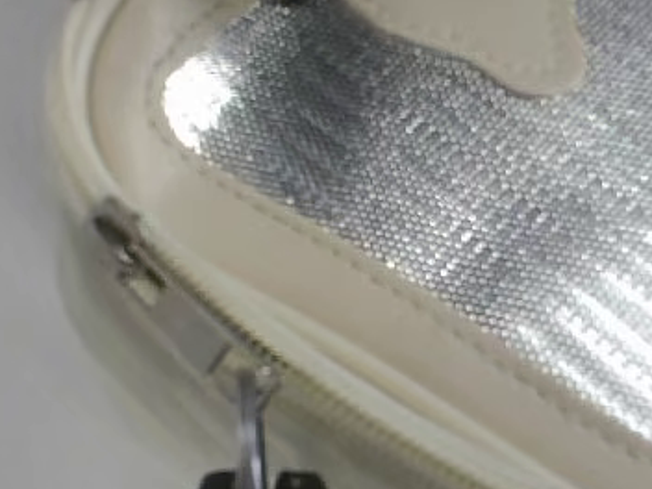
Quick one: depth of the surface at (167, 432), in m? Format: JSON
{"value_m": 0.230}
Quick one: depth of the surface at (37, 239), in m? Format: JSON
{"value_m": 0.240}
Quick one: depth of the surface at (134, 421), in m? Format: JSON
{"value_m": 0.229}
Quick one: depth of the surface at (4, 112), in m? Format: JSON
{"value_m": 0.251}
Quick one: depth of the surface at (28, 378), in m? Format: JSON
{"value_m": 0.228}
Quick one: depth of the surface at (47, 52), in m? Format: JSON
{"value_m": 0.260}
